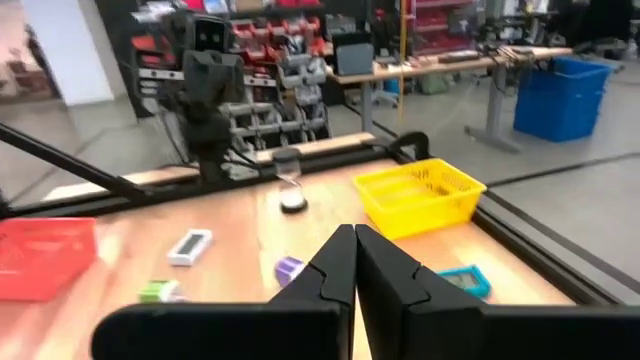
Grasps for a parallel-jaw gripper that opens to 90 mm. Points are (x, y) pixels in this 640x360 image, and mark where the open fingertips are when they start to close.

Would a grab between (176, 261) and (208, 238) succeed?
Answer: No

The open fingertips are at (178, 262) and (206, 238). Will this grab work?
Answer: No

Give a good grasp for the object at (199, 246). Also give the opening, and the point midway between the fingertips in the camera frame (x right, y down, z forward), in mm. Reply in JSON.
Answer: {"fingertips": [[155, 262], [209, 264]], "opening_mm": 81, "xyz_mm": [-188, 109, 432]}

